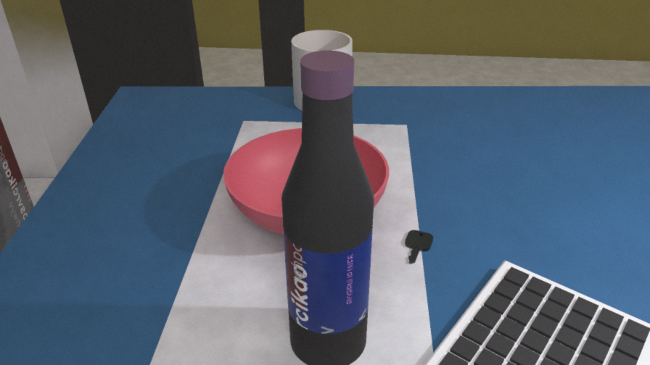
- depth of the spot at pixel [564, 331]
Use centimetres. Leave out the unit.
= 42.6
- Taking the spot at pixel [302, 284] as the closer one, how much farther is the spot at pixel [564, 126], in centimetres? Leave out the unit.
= 34.8
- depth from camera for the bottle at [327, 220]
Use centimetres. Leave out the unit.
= 34.0
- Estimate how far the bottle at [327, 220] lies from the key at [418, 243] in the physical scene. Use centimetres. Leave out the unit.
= 21.2
